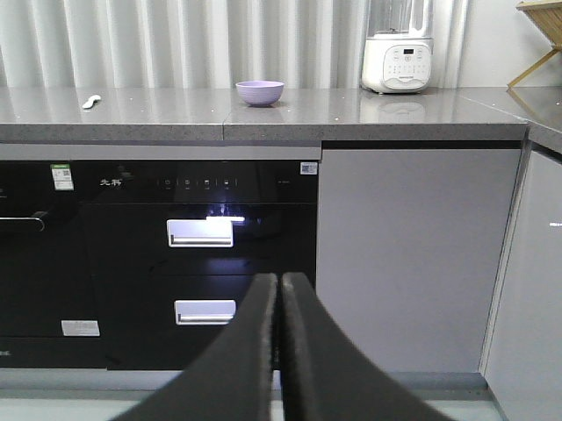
Relative to the camera, pixel (x=490, y=213) sits at a depth of 1053 millimetres.
From the lens, pixel (x=444, y=131) is about 977 millimetres away.
Pixel (x=300, y=358) lies at roughly 78 millimetres from the camera.
